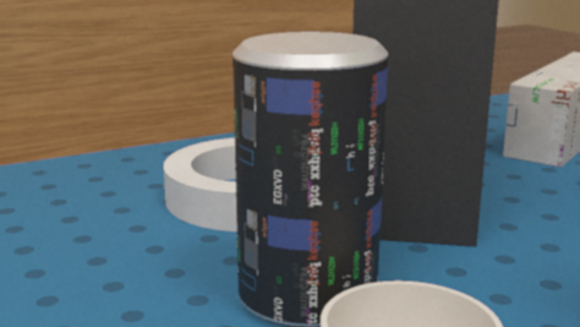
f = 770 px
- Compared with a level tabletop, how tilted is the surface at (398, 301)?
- Roughly 89 deg
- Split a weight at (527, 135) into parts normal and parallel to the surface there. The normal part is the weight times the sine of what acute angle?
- Roughly 0 deg
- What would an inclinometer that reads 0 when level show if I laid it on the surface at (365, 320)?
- Roughly 87 deg
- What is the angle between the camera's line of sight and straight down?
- Roughly 71 deg
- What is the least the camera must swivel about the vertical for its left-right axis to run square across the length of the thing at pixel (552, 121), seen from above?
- Roughly 35 deg
